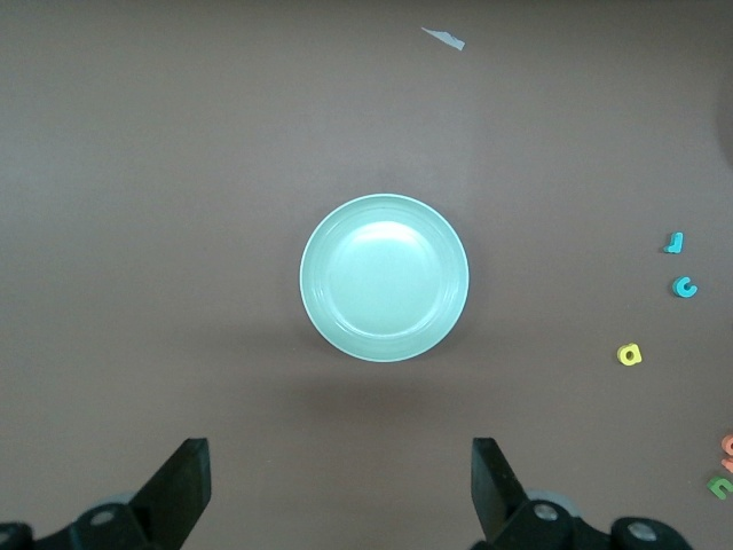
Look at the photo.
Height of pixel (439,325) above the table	0.7 inches
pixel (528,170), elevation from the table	0.0 inches
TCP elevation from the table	15.2 inches
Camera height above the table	21.4 inches
